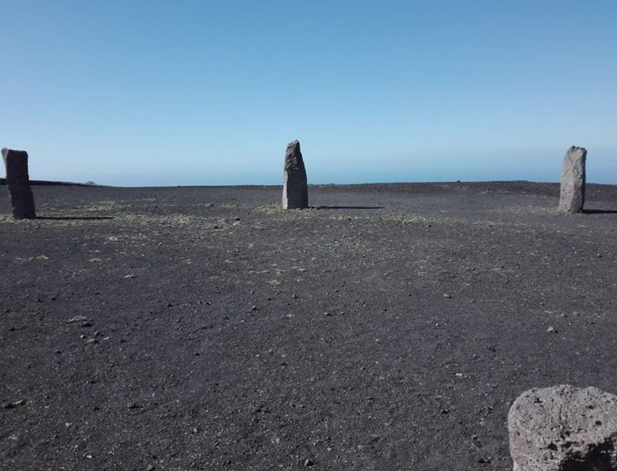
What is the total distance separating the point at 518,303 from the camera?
21.2 ft

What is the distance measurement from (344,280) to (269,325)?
2.09 meters

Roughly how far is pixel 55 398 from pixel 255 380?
152 centimetres

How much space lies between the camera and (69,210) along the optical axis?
15.8m

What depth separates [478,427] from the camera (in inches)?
144

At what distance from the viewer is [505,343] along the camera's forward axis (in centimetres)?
514

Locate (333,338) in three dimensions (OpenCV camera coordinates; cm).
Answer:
(25, 102, 528)

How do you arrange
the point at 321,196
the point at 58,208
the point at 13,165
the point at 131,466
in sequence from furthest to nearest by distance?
the point at 321,196 > the point at 58,208 > the point at 13,165 > the point at 131,466

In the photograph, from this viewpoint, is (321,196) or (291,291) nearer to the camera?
(291,291)

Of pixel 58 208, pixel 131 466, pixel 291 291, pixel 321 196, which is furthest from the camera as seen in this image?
pixel 321 196

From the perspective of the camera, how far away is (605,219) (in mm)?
13585

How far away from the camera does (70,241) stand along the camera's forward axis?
1037cm

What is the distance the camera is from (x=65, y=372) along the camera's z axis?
447cm

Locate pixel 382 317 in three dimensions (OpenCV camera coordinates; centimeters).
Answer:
(82, 91, 591)

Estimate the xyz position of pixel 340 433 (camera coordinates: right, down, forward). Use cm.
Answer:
(21, 133, 358)

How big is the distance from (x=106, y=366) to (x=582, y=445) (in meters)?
3.71

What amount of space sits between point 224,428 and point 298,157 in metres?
12.8

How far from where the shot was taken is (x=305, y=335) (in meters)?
5.36

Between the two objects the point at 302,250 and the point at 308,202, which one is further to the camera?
the point at 308,202

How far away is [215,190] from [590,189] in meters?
14.8

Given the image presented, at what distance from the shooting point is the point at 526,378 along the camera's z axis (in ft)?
14.4

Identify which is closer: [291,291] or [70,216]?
[291,291]

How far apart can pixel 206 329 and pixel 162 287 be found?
189 cm
